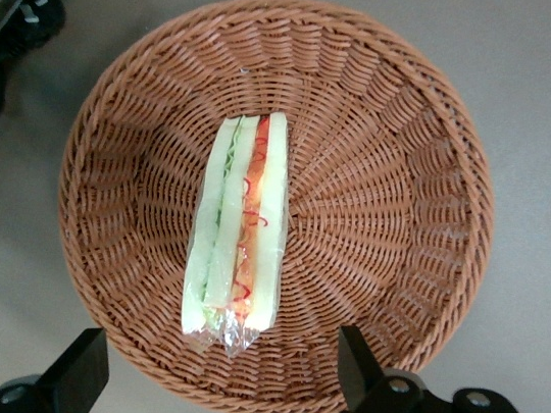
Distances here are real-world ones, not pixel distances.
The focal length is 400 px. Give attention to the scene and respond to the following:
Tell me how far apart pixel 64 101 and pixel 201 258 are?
0.196 meters

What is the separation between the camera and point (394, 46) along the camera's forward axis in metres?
0.237

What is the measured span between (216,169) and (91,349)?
0.142 metres

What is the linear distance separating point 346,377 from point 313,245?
0.573ft

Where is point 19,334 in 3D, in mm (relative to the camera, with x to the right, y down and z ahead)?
(-234, 118, 360)

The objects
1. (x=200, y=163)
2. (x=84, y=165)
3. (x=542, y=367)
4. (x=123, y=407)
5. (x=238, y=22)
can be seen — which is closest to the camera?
(x=238, y=22)

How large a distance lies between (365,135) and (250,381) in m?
0.209

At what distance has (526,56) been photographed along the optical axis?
0.280 meters

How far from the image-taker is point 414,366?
0.906 ft

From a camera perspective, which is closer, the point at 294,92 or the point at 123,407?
the point at 294,92

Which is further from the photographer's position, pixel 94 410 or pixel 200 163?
pixel 94 410

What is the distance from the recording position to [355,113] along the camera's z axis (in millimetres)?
287

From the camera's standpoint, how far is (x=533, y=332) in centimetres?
31.9

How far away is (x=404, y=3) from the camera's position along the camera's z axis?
28.0 cm

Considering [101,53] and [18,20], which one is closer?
[18,20]

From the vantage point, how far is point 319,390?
0.978ft

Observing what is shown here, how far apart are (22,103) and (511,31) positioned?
1.228 ft

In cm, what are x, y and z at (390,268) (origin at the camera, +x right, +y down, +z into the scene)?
(9.0, 4.9, 30.9)

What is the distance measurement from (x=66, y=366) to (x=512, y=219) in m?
0.310

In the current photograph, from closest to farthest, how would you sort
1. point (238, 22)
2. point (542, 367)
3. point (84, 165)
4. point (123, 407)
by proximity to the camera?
point (238, 22) → point (84, 165) → point (542, 367) → point (123, 407)

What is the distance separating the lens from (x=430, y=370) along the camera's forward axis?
0.333 meters

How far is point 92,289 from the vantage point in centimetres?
28.6

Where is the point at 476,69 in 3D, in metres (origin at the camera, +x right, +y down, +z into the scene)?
(0.145, -0.099, 0.285)
